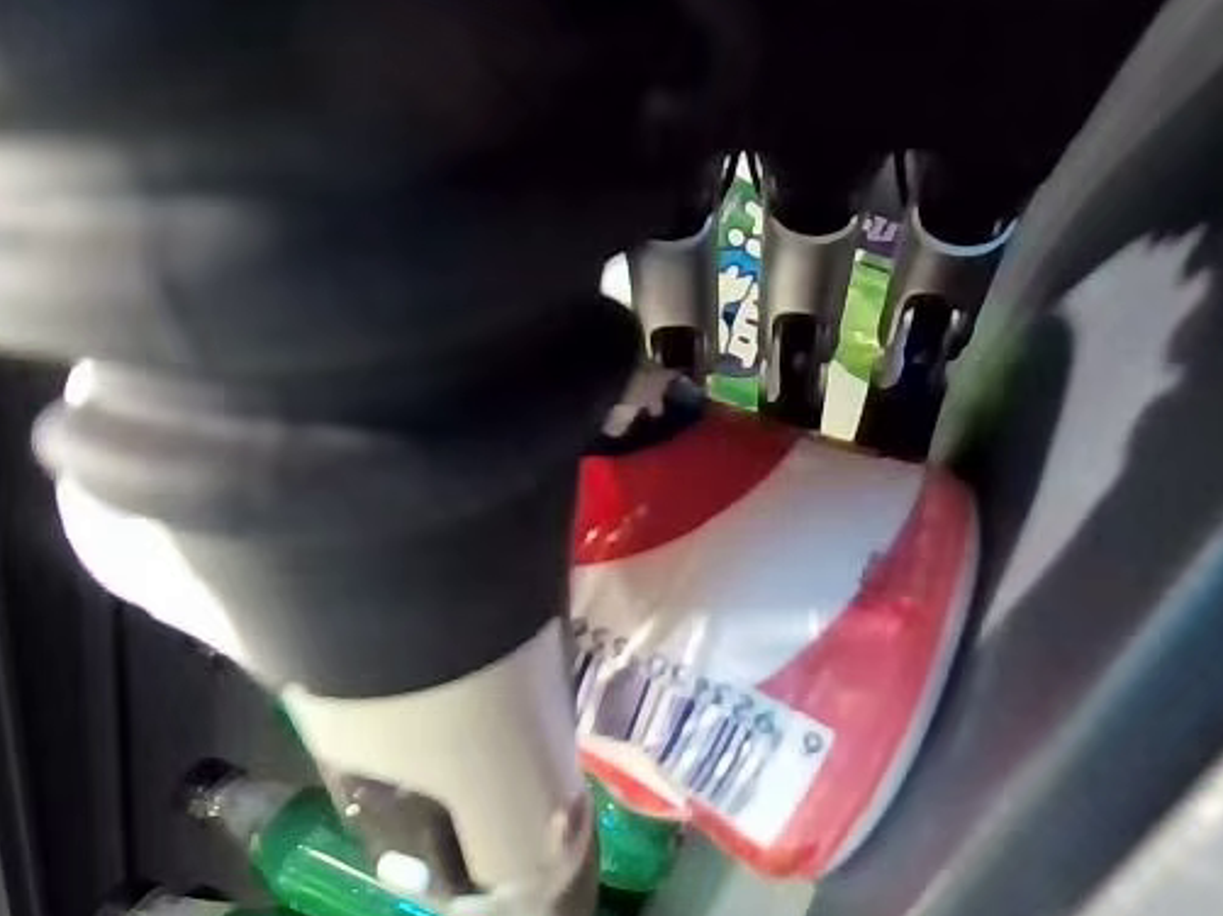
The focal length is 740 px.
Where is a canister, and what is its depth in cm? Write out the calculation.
Location: (766, 629)
Endpoints: (695, 827), (805, 435)
Size in pixels = sqrt((805 - 695)**2 + (827 - 435)**2) = 407 px
Actual size ~ 5.1 cm
Distance from the camera = focal length * actual size / size in pixels = 740 * 5.1 / 407 = 9.3 cm
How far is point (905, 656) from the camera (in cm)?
8.3
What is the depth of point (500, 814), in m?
0.077
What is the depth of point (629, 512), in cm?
9.2
